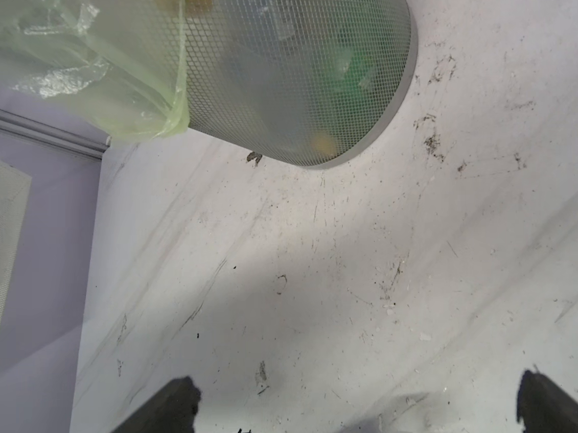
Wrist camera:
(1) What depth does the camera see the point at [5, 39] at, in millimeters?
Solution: 179
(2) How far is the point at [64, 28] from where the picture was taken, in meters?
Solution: 0.178
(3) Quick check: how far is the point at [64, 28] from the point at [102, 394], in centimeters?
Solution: 61.2
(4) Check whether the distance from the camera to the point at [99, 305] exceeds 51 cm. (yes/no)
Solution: yes
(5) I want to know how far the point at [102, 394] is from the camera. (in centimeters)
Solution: 64.2
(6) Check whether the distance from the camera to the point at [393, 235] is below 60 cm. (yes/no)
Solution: yes
